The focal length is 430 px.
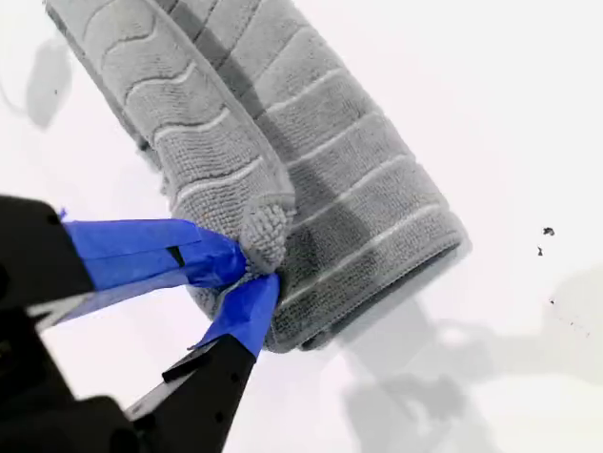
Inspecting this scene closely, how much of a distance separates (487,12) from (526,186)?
6.8 centimetres

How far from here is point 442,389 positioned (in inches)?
7.79

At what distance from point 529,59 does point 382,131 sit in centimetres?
6.0

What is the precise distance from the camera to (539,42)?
0.518ft

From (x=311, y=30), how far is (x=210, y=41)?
56mm

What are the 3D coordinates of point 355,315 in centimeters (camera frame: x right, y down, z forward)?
(2.7, 4.4, 21.4)

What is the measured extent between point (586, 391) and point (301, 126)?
0.16 meters

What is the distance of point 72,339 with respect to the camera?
35.8cm

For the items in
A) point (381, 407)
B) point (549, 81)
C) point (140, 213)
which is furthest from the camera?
point (140, 213)

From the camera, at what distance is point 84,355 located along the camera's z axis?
1.148ft

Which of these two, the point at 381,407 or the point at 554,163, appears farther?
the point at 381,407

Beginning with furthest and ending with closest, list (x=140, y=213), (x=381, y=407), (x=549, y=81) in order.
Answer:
(x=140, y=213)
(x=381, y=407)
(x=549, y=81)

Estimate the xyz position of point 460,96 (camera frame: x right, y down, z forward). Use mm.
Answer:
(64, -52, 174)

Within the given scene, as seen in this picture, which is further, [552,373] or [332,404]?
[332,404]

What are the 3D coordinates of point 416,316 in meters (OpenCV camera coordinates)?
(0.053, 0.042, 0.200)

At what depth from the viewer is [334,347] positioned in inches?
8.87

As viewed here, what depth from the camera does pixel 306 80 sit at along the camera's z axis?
7.82 inches

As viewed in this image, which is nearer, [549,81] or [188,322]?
[549,81]

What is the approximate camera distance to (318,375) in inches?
9.14

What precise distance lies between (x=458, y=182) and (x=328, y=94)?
6.9 centimetres

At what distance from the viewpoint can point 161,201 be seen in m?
0.28

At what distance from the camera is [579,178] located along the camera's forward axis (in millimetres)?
159

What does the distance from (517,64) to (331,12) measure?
0.09 meters
